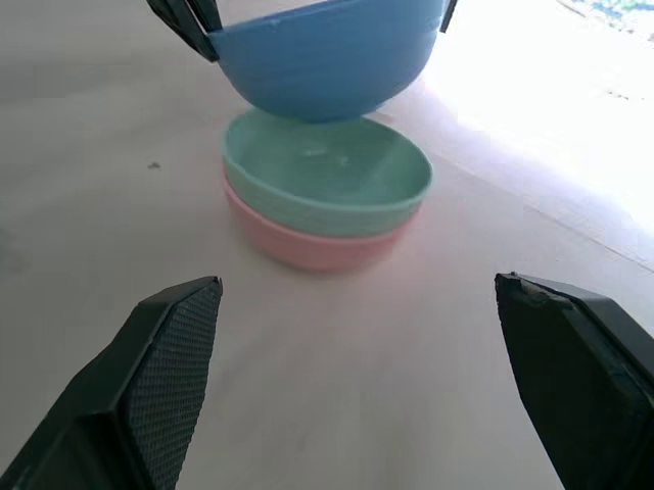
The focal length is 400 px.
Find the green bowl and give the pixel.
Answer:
[327,169]

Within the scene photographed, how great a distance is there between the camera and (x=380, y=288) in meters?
0.26

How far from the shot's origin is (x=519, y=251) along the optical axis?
0.33 meters

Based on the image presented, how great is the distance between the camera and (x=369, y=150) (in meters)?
0.30

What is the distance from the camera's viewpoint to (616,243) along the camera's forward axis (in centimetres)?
36.4

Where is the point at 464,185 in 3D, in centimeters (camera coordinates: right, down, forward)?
(13.7, -5.7, 38.3)

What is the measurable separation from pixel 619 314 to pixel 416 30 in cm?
17.9

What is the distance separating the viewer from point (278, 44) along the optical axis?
0.616 feet

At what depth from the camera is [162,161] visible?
1.013 ft

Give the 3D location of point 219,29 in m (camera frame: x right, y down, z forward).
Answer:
(-0.053, -0.112, 0.207)

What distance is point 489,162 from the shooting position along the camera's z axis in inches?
16.60

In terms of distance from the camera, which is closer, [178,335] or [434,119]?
[178,335]

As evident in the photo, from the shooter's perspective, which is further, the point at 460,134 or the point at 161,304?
the point at 460,134

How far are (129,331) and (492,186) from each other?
1.261ft

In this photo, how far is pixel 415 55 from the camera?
0.21 meters

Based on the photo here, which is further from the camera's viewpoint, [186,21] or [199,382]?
[186,21]

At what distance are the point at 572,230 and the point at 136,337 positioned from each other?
396 millimetres

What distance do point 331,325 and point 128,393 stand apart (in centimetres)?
17.9
